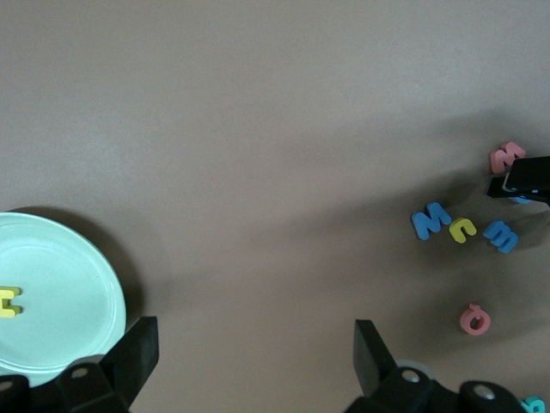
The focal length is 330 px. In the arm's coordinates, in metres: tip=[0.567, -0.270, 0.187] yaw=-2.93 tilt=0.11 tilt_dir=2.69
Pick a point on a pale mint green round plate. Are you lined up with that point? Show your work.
Pale mint green round plate: pixel (71, 318)
Spot straight below the gripper: (252, 241)
Offset right in the image ≈ -0.194 m
Offset up in the image ≈ -0.075 m
Image right, in the arm's axes = (cos(yaw), sin(yaw)) = (cos(-2.93), sin(-2.93)) = (-0.978, -0.210)
Image up, in the arm's axes = (-sin(yaw), cos(yaw)) = (0.210, -0.978)
Move = offset right × image right + offset up × image up = -0.194 × (-0.978, -0.210) + (-0.075) × (0.210, -0.978) = (0.174, 0.114) m
New position = tip + move = (0.567, -0.270) + (0.174, 0.114) = (0.741, -0.156) m
Length of the move = √(0.174² + 0.114²) = 0.208 m
Lined up (within 0.02 m)? 0.208 ≥ 0.02, so no
